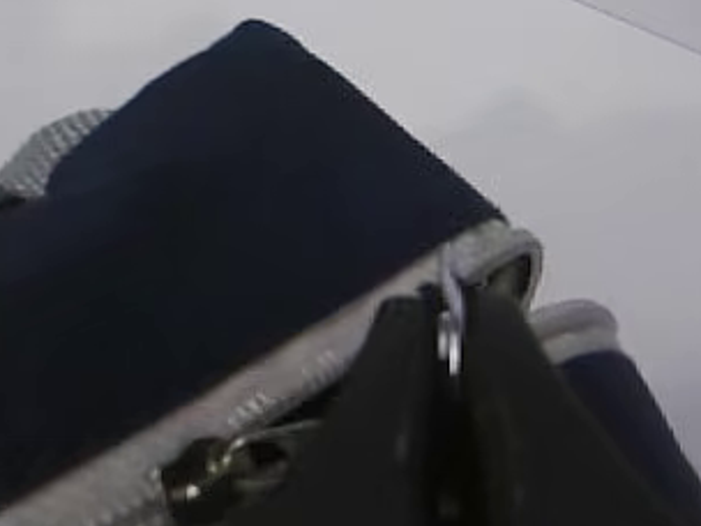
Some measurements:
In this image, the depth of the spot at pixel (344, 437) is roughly 9 cm.
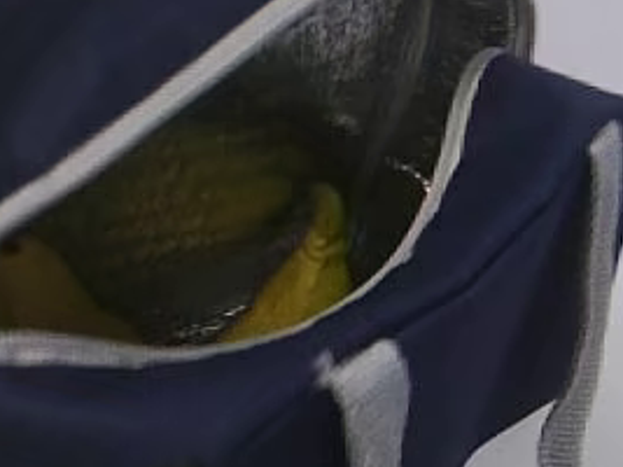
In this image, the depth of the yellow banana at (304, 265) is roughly 45 cm.
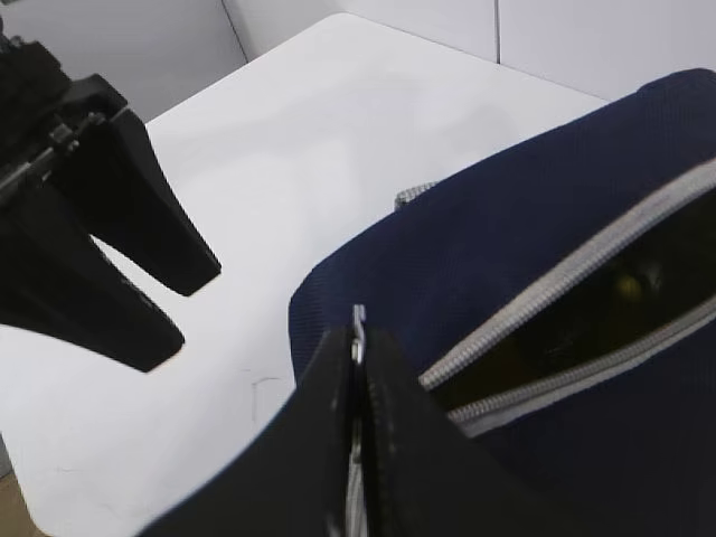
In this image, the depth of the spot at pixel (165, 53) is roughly 124 cm.
